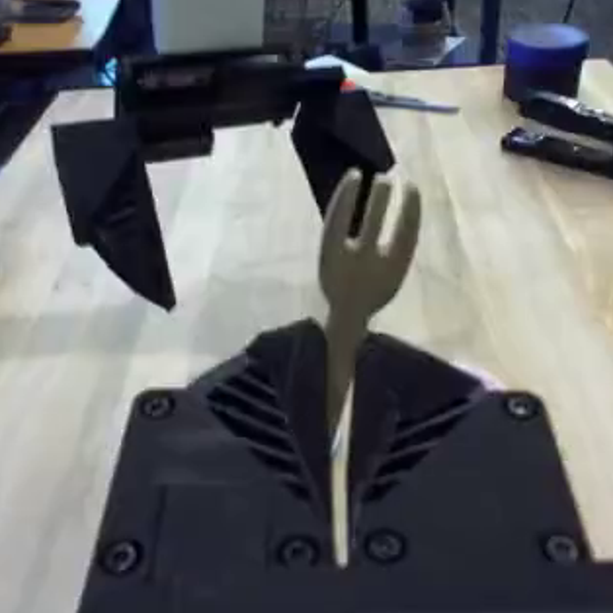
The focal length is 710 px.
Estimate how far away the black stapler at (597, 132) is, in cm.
68.7
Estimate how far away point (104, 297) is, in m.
0.613
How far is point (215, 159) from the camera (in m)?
0.816
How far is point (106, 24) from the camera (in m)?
1.483
